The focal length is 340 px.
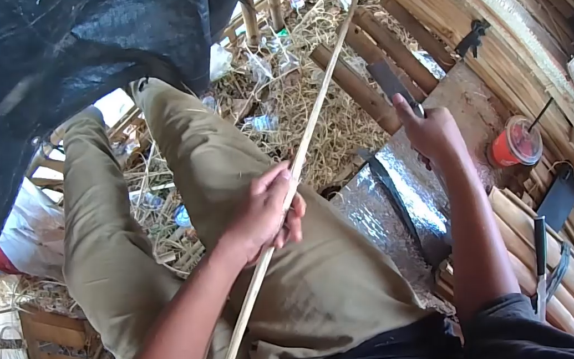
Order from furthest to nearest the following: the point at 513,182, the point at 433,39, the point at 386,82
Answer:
the point at 433,39 > the point at 513,182 > the point at 386,82

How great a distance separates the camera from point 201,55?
0.558 metres

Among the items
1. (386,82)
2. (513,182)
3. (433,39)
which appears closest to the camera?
(386,82)

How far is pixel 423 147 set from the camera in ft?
1.443

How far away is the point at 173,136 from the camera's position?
59.0 cm

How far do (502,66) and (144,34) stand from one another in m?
0.684

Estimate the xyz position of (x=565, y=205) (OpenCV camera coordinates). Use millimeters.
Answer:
(584, 55, 536)

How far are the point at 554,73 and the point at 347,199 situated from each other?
19.70 inches

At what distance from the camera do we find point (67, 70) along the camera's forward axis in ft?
1.715

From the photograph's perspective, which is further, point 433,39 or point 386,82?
point 433,39

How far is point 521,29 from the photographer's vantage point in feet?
1.592

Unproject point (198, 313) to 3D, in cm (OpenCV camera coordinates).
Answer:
(-10.4, 15.7, 37.0)

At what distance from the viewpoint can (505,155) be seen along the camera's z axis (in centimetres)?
56.2

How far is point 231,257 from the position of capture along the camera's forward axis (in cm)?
39.6

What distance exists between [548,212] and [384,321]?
0.429 metres

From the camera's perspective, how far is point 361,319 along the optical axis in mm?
394

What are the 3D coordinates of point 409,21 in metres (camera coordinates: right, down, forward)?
(0.282, -0.363, 0.687)

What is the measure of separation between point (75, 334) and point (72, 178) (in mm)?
687

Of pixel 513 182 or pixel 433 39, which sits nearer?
pixel 513 182

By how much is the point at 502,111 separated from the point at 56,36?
34.18 inches

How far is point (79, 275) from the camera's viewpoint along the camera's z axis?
1.448 feet

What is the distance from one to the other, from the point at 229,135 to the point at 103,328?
0.391m

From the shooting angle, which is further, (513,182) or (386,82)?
(513,182)
